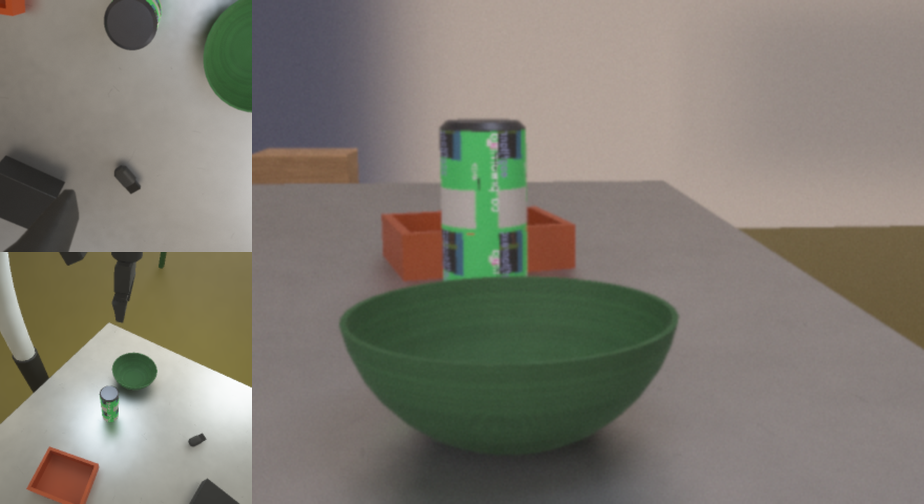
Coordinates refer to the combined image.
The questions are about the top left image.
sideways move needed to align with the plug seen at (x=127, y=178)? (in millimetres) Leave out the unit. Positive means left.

73

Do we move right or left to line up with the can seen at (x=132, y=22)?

left

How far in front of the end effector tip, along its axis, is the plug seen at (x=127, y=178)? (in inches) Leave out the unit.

13.5

